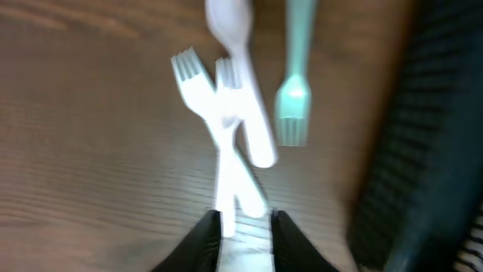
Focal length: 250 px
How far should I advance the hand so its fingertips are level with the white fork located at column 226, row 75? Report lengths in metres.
~0.136 metres
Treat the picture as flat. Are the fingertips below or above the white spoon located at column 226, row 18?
below
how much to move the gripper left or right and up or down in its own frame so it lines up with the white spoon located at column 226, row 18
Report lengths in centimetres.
left 1.3 centimetres, up 7.1 centimetres
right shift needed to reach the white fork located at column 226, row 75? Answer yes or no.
no
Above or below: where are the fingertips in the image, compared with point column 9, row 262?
above
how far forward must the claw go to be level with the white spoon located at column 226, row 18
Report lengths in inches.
~5.9 inches
